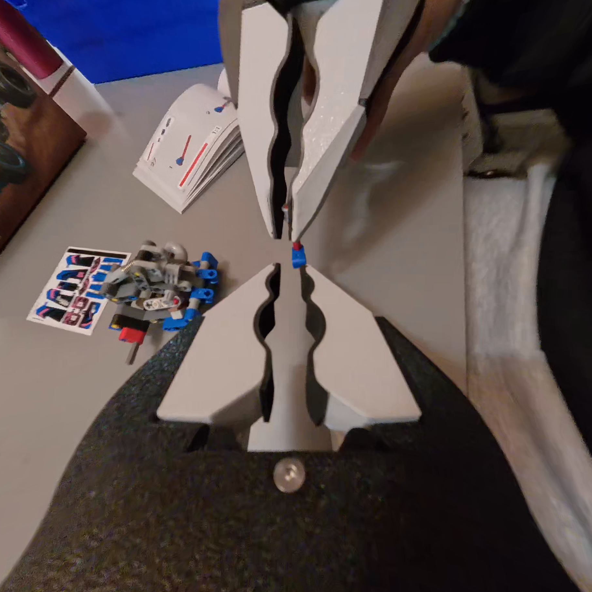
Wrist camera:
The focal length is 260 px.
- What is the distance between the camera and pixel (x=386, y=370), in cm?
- Its depth is about 7.6 cm.
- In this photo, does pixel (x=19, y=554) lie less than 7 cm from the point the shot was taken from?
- No.
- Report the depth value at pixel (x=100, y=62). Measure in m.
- It's 0.361 m away.
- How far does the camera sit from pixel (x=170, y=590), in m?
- That's 0.037 m.
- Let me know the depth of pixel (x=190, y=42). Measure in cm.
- It's 31.5 cm away.
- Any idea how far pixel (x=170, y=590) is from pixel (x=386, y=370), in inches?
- Around 2.5 in.
